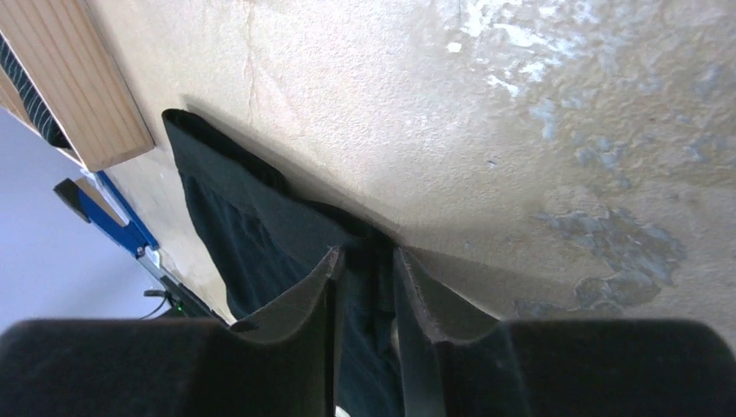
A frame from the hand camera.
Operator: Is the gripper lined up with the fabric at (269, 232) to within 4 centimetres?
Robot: No.
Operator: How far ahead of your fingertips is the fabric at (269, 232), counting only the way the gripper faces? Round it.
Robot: The fabric at (269, 232) is 4 centimetres ahead.
